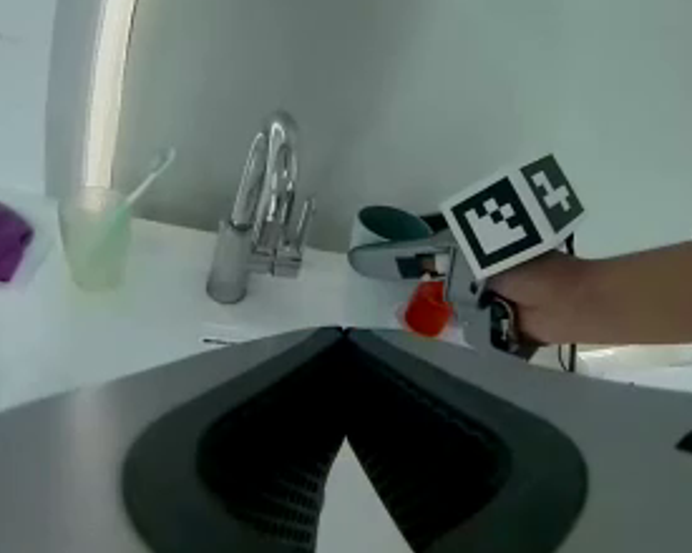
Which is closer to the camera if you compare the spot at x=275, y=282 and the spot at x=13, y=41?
spot at x=13, y=41

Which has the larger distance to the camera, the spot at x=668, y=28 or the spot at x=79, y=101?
spot at x=668, y=28

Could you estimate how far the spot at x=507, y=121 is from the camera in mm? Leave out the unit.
602

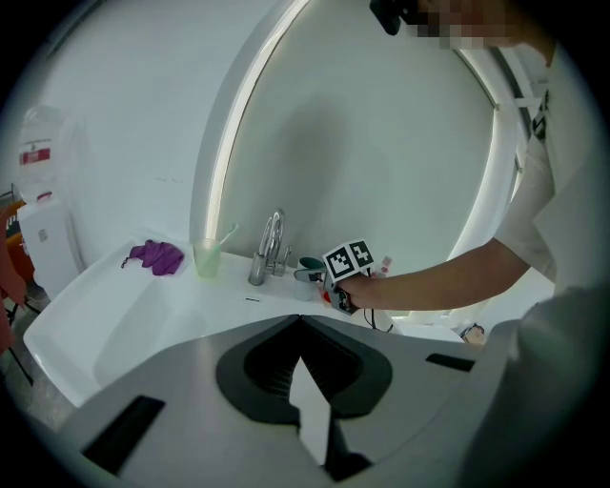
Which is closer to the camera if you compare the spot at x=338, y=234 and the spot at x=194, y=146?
spot at x=194, y=146

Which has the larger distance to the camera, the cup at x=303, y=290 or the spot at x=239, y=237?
spot at x=239, y=237

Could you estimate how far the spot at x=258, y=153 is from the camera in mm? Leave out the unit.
479

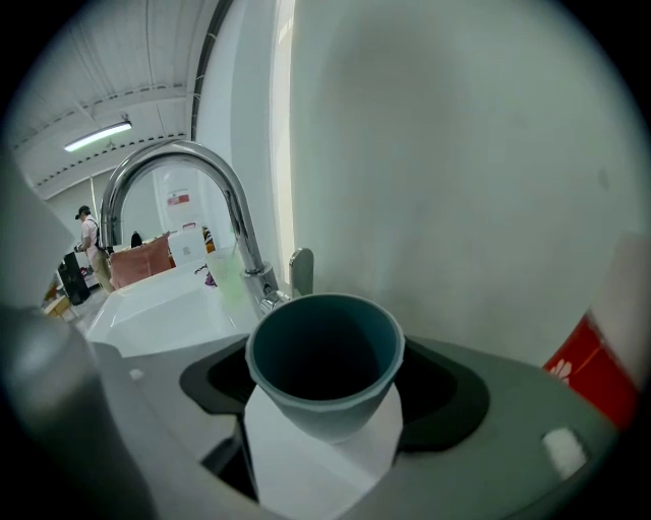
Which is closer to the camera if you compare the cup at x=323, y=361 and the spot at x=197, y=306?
cup at x=323, y=361

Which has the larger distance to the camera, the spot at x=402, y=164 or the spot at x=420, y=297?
spot at x=420, y=297

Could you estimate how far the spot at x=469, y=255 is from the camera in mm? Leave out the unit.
180

